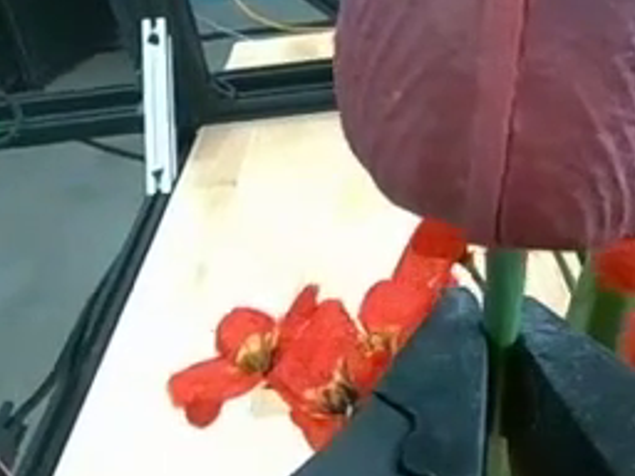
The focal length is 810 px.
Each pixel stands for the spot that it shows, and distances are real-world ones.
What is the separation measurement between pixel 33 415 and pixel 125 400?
4.9cm

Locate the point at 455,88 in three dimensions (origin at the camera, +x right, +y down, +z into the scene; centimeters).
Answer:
(1.4, -1.5, 7.8)

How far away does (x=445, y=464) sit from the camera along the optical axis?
0.062 meters

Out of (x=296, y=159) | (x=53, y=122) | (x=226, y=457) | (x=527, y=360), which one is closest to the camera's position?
(x=527, y=360)

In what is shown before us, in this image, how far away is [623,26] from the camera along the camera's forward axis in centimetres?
7.2

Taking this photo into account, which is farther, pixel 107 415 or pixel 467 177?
pixel 107 415

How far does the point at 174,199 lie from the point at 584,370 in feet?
1.986

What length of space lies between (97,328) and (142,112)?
10.68 inches

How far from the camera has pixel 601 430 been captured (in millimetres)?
66

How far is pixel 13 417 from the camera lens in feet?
1.523

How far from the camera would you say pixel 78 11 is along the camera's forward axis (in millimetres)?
3019

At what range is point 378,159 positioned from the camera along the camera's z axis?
0.086m

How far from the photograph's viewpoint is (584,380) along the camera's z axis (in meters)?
0.076

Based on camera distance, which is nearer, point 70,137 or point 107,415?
point 107,415

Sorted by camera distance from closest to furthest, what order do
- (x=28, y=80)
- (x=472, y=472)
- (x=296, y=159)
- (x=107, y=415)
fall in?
(x=472, y=472)
(x=107, y=415)
(x=296, y=159)
(x=28, y=80)

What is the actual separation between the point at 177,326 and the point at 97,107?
1.076ft

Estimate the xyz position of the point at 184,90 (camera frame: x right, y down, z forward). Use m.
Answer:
(-0.117, -0.134, 0.740)

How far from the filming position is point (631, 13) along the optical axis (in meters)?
0.072

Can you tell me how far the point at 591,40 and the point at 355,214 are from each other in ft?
1.733

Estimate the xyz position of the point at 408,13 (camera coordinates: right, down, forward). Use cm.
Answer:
(0.9, -2.2, 7.8)

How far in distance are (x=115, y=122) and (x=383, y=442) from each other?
74.0 cm

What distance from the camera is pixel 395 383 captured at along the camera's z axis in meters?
0.078
